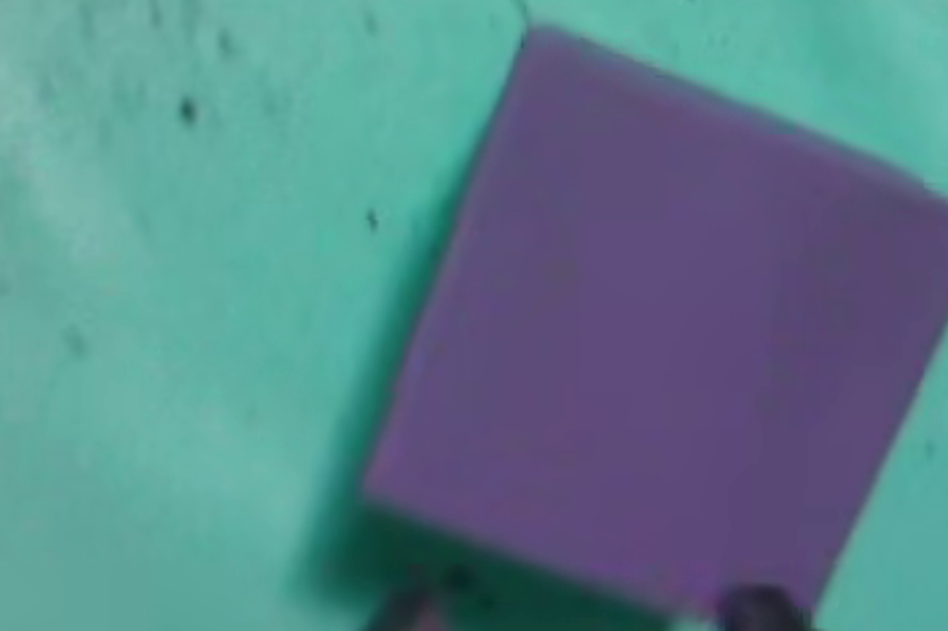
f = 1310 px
the cube block seen at (675, 366) distance from lens ... 6 inches.
